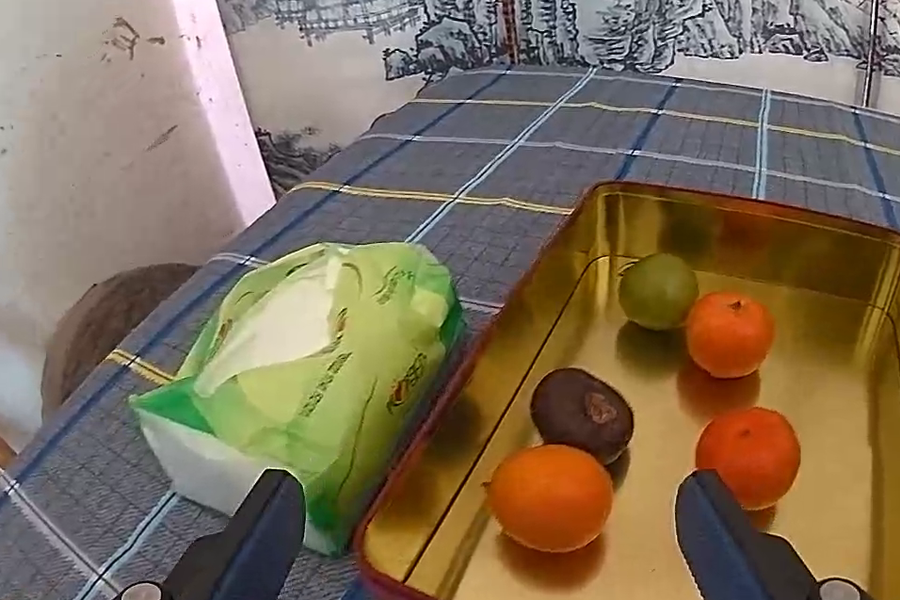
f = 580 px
**Question:** Does nudging the green tissue pack toward the left edge of the picture mean closing in on the dark brown fruit at column 581, row 416 sideways?
**Answer:** No.

**Question:** Starting at the middle of the photo, does the path to the green tissue pack head towards or away from the left border?
**Answer:** Towards.

**Question:** If rows were numbered upward starting from the bottom edge, which of the dark brown fruit at column 581, row 416 or the green fruit at column 656, row 292 would be in a lower-numbered row?
**Answer:** The dark brown fruit.

